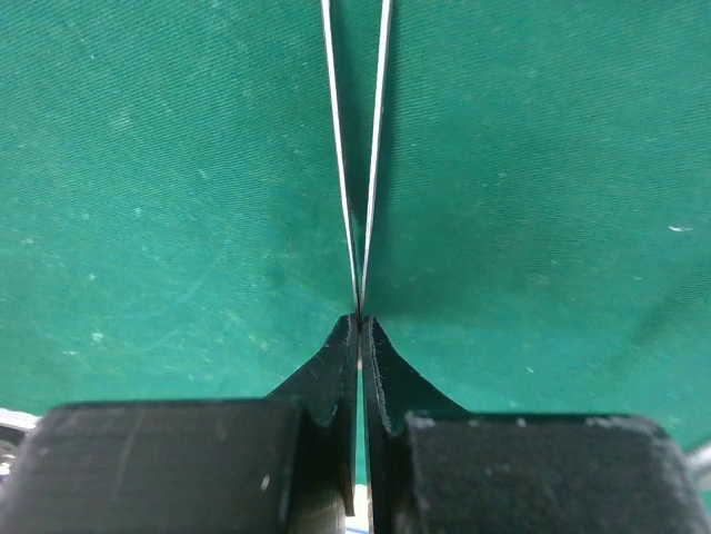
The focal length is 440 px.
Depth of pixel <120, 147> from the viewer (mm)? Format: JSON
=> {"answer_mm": 119}
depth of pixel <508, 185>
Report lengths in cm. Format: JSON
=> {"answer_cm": 10.6}
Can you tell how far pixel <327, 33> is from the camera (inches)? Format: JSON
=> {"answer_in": 3.4}
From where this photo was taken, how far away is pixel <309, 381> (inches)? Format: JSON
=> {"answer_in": 3.5}
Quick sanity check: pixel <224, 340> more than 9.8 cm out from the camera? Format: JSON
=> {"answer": true}
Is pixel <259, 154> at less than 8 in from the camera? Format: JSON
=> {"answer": true}
